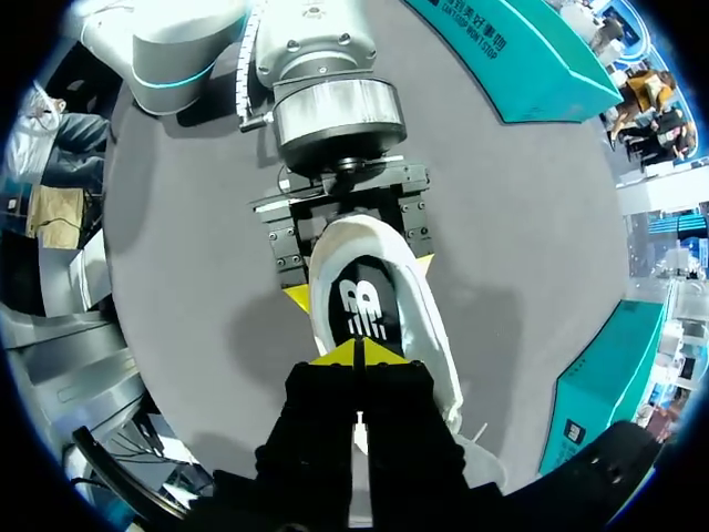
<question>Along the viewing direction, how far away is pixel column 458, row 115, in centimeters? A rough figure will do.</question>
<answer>24 centimeters</answer>
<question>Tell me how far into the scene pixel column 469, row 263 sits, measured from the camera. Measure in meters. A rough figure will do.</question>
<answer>0.23 meters</answer>
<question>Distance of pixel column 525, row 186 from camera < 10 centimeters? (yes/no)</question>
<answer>No</answer>
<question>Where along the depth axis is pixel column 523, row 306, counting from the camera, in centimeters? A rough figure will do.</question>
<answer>24 centimeters</answer>
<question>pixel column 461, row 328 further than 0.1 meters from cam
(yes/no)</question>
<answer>Yes</answer>
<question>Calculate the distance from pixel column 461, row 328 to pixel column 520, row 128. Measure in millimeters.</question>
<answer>293 millimeters</answer>
